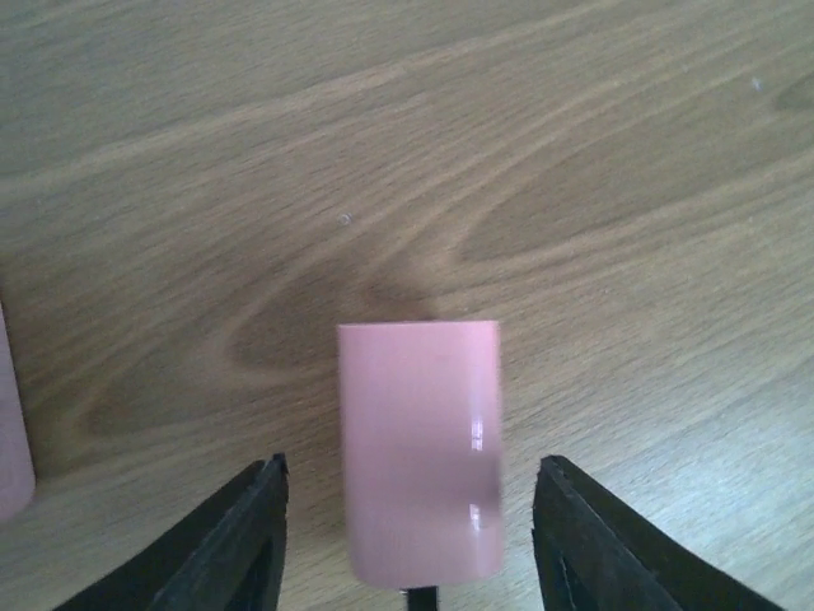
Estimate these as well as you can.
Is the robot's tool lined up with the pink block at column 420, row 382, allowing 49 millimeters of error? Yes
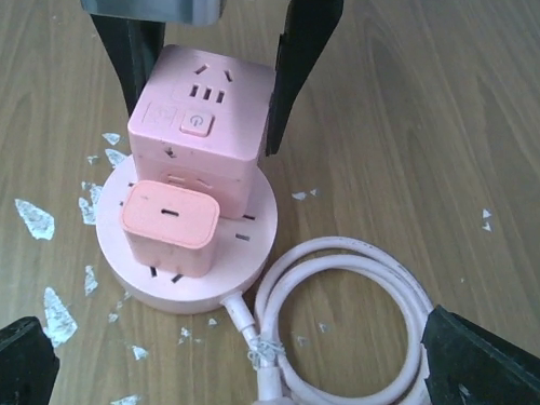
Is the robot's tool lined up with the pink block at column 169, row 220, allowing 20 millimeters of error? No
